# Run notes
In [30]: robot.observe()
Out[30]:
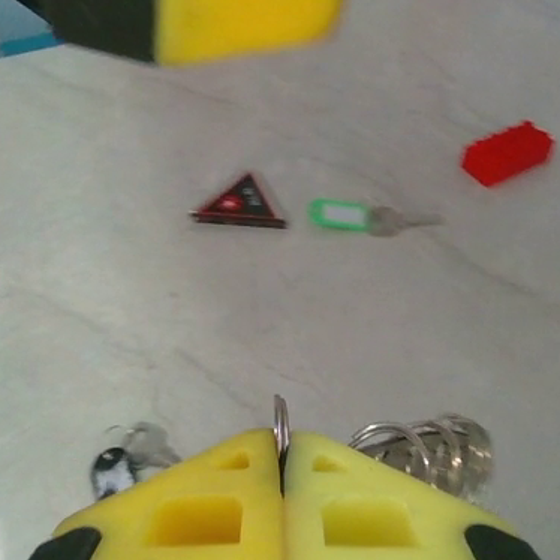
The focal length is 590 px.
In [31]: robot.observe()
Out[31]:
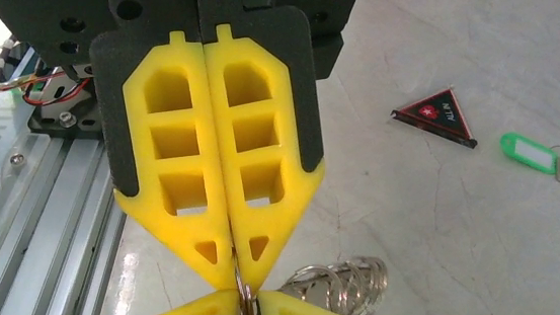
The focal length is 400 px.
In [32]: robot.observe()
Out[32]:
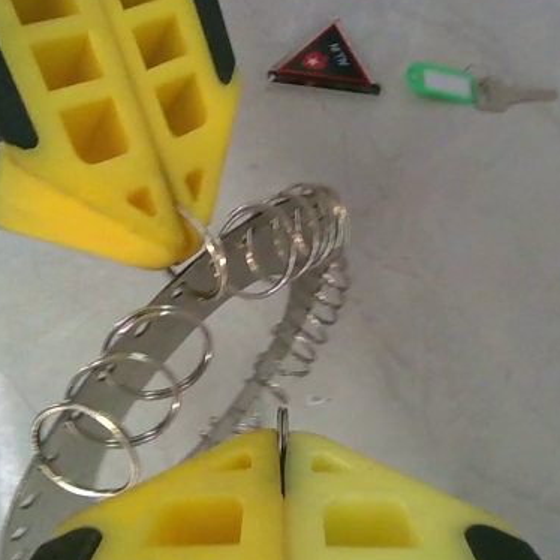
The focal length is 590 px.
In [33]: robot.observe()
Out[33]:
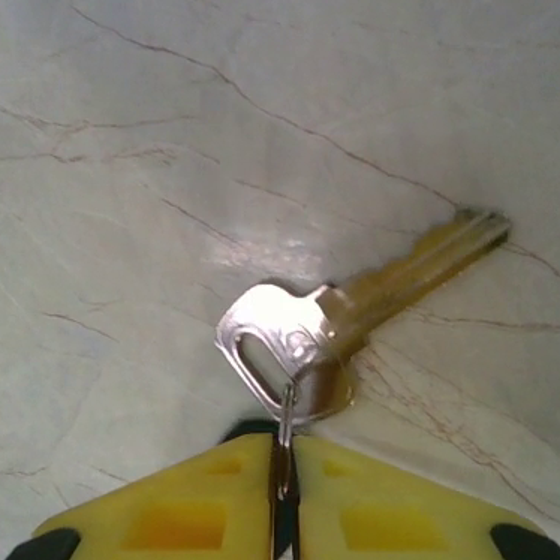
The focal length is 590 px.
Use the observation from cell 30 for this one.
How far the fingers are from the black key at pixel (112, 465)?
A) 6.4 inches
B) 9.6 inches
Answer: B)
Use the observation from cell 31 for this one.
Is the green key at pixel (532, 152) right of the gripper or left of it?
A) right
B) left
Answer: A)
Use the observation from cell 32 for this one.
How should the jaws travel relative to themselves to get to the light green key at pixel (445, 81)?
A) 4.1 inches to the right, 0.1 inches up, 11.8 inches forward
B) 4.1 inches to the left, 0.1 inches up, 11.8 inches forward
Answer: A)
